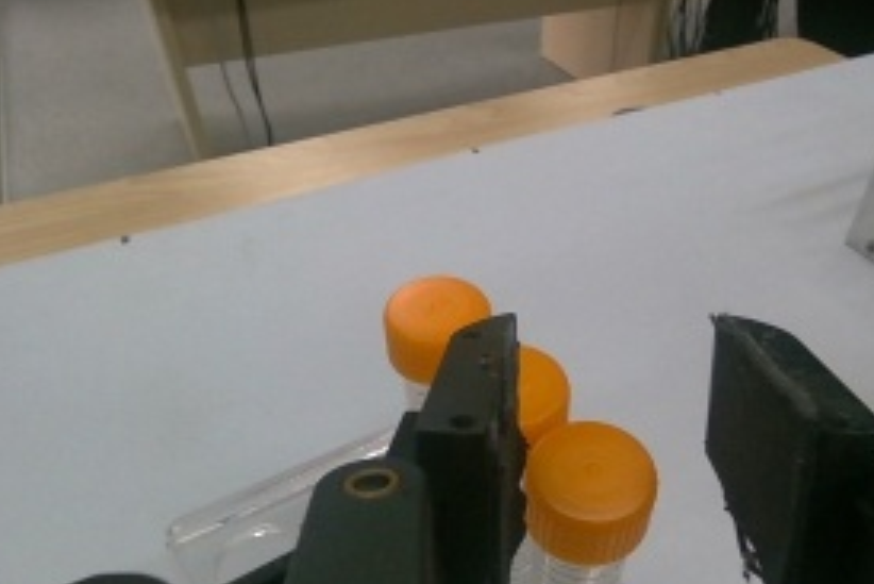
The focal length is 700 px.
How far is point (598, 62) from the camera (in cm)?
206.0
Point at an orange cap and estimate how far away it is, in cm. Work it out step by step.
Position in the image: (588, 467)
Edge pixels: (591, 422), (591, 563)
Span in the image = 563 − 422 = 141 px
Real span ≈ 2.2 cm
Distance from the camera = focal length × real span / span in the image = 700 × 2.2 / 141 = 10.9 cm
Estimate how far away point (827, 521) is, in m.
0.08
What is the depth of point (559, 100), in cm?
53.0
